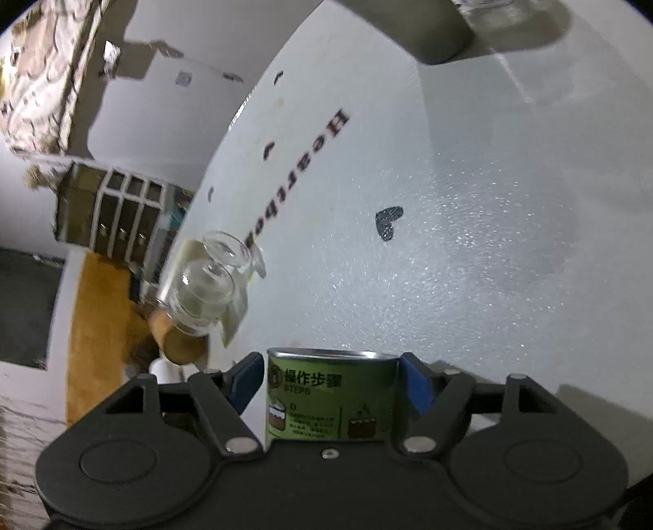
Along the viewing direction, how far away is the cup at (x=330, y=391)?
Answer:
about 117 millimetres
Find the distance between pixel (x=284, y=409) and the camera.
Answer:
about 121 millimetres
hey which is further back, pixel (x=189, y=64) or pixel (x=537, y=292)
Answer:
pixel (x=189, y=64)
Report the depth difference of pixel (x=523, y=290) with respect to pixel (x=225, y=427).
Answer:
about 63 millimetres
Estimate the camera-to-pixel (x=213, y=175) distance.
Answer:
about 542 millimetres
